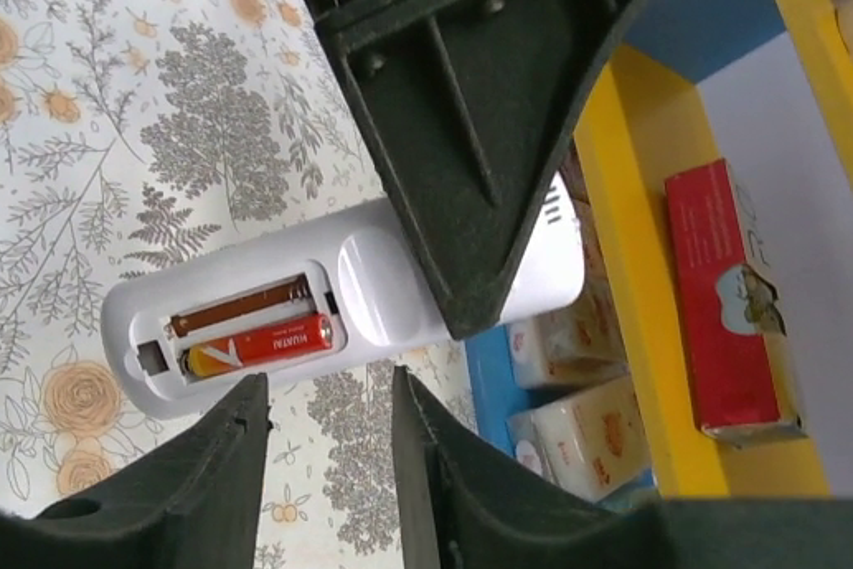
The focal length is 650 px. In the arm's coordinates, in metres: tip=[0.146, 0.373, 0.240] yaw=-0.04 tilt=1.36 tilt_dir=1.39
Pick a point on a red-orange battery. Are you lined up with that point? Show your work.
Red-orange battery: pixel (299, 337)
Going straight down, the gripper lands at: (81, 506)
Error right in the image ~ 0.004 m
Error up in the image ~ 0.021 m
Image right, in the arm's axes = (cos(yaw), sin(yaw)) = (cos(-0.04), sin(-0.04)) = (0.999, -0.040)
Image up, in the arm's axes = (-sin(yaw), cos(yaw)) = (0.040, 0.999)
Move = error right * image right + error up * image up = 0.004 * (0.999, -0.040) + 0.021 * (0.040, 0.999) = (0.005, 0.021) m
New position = tip + move = (0.146, 0.373) + (0.005, 0.021) = (0.151, 0.394) m
Distance to move = sqrt(0.005**2 + 0.021**2) = 0.022 m
Lined up (within 0.02 m)? 0.022 >= 0.02, so no
